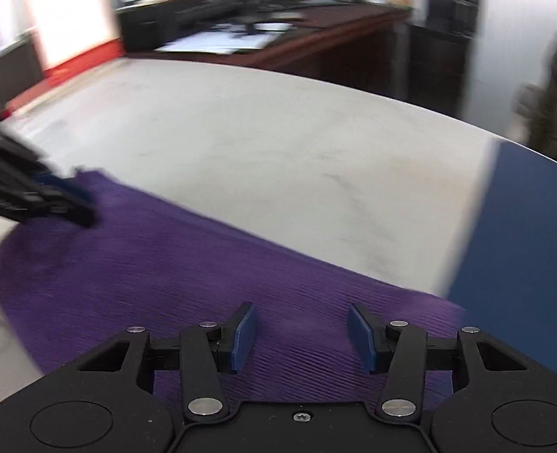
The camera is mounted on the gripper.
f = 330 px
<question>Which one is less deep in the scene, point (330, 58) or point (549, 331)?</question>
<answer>Point (549, 331) is nearer the lens.</answer>
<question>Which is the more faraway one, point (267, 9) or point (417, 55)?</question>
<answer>point (417, 55)</answer>
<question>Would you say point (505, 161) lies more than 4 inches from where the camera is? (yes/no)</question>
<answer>yes</answer>
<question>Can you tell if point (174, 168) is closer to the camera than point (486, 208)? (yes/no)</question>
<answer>no</answer>
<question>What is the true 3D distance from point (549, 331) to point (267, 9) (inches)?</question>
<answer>Looks like 50.2 inches.</answer>
